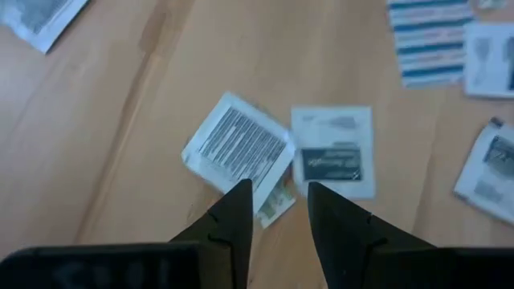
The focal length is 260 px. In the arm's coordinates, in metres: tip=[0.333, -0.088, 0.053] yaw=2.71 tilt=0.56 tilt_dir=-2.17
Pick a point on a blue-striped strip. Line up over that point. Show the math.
Blue-striped strip: pixel (455, 68)
Going straight down, the gripper lands at: (269, 194)
Gap right in the picture ≈ 0.123 m
Gap up in the picture ≈ 0.081 m
Picture right, in the arm's axes = (cos(yaw), sin(yaw)) = (cos(2.71), sin(2.71)) = (-0.908, 0.418)
Picture up, in the arm's axes = (-sin(yaw), cos(yaw)) = (-0.418, -0.908)
Move = gap right × picture right + gap up × picture up = 0.123 × (-0.908, 0.418) + 0.081 × (-0.418, -0.908) = (-0.146, -0.022) m
New position = tip + move = (0.333, -0.088) + (-0.146, -0.022) = (0.187, -0.110) m
Distance to move = √((-0.146)² + (-0.022)²) = 0.148 m
Lined up to begin with (within 0.02 m)? 0.148 ≥ 0.02, so no
